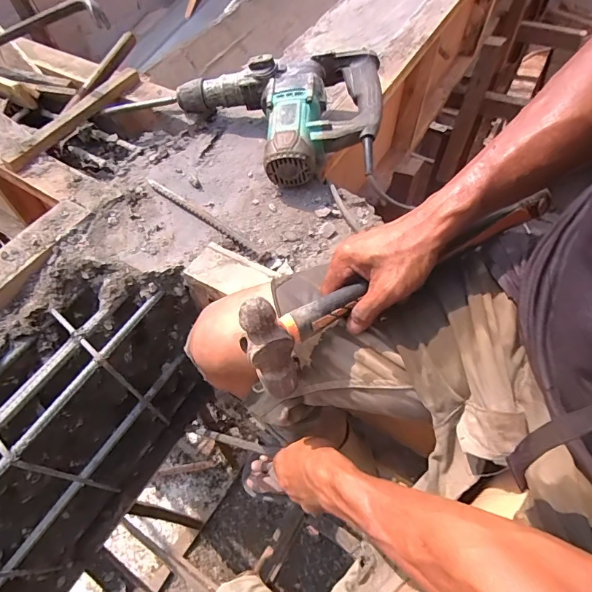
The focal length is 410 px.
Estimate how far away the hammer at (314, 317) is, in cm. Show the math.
Opposite edges: (264, 391), (545, 190)
Real size across the line of sight: about 34.6 cm
Size in the image = sqrt((545 - 264)^2 + (391 - 190)^2) = 345 px
Depth = focal length * real size / size in the image = 410 * 34.6 / 345 = 41.1 cm
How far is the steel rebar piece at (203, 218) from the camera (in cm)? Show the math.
Opposite edges: (148, 179), (266, 258)
Real size across the line of sight: about 23.0 cm
Size in the image = sqrt((266 - 148)^2 + (258 - 179)^2) = 142 px
Depth = focal length * real size / size in the image = 410 * 23.0 / 142 = 66.4 cm
